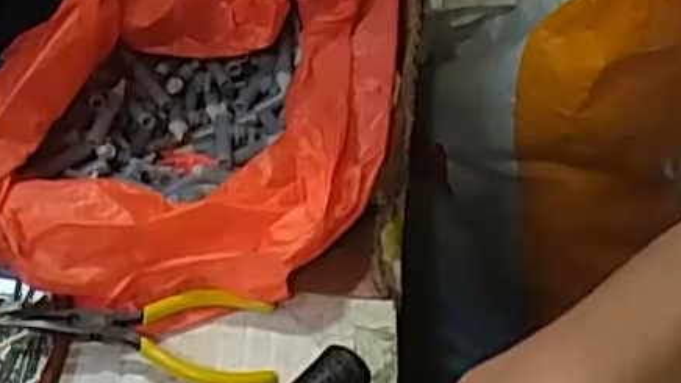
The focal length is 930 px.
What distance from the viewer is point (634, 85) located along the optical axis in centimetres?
52.7

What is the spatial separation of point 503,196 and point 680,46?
0.483ft

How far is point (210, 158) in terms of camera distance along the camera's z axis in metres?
0.53

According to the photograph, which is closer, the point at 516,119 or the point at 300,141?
the point at 300,141

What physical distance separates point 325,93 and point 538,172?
163 mm

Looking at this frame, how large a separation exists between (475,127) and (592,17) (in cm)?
10.9

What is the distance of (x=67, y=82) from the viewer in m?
0.47

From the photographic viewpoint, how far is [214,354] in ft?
1.47

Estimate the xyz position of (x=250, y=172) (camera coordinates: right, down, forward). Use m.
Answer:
(-0.046, -0.009, 0.469)

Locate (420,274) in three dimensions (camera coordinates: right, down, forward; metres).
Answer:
(0.060, 0.063, 0.747)

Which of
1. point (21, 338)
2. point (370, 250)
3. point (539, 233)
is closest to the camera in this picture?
point (21, 338)

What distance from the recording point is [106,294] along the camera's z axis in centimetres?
44.3

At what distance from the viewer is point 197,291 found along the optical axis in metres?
0.45

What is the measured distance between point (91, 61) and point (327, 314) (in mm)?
180

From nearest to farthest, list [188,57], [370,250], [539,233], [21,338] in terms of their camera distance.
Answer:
[21,338] → [370,250] → [188,57] → [539,233]

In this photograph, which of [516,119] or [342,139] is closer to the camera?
[342,139]

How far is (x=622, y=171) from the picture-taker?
572 millimetres

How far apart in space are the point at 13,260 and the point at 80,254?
0.03 m

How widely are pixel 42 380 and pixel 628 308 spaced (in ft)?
0.85

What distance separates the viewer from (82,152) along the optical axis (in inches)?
19.47

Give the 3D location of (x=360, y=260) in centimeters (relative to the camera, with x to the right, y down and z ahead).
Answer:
(0.9, 3.4, 48.2)

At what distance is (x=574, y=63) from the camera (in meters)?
0.51

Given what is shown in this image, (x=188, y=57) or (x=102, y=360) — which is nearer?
(x=102, y=360)
